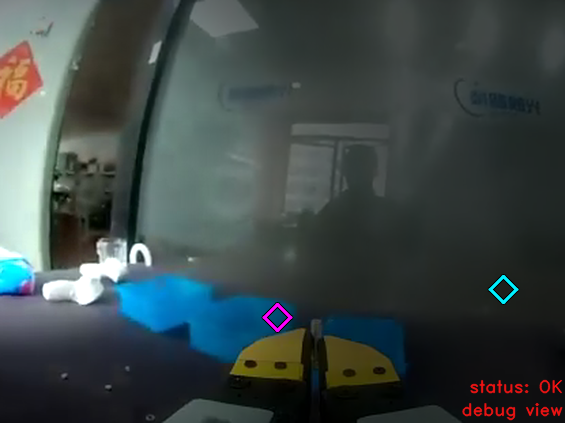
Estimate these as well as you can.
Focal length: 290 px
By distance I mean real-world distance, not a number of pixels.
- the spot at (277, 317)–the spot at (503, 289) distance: 52.0 cm.
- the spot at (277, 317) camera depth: 48.7 cm.
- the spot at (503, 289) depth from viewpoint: 51.4 cm.
